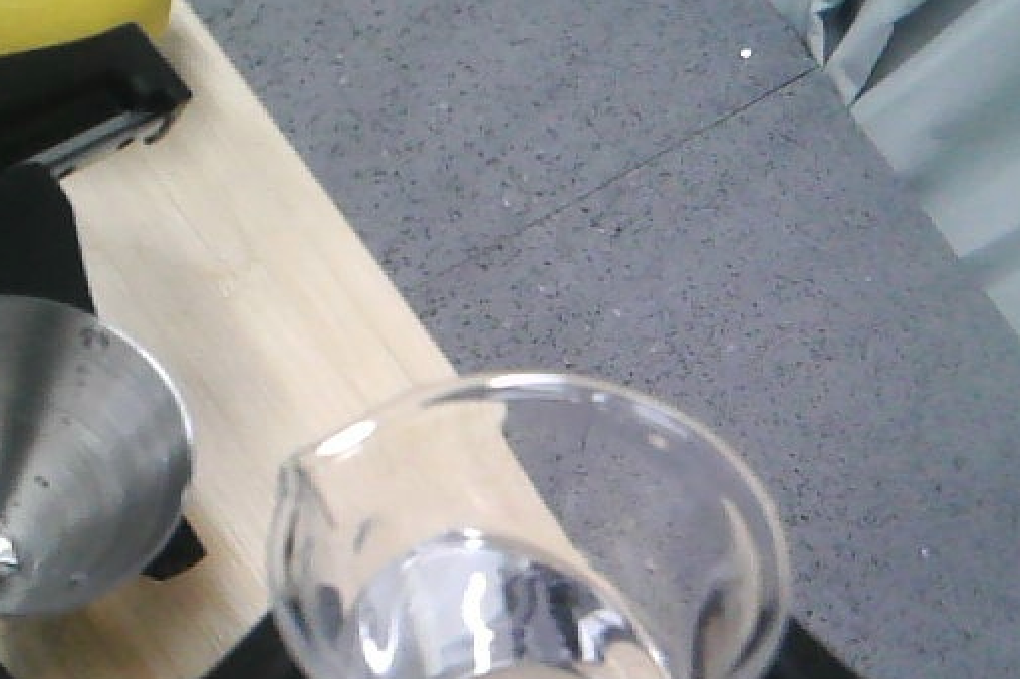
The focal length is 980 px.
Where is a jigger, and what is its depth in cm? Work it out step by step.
Pixel: (25, 455)
Endpoints: (37, 298), (37, 613)
Span in the image = 613 - 298 = 315 px
Actual span ~ 4.4 cm
Distance = focal length * actual span / span in the image = 980 * 4.4 / 315 = 13.7 cm
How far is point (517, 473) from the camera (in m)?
0.110
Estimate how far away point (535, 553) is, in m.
0.153
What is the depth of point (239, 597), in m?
0.271
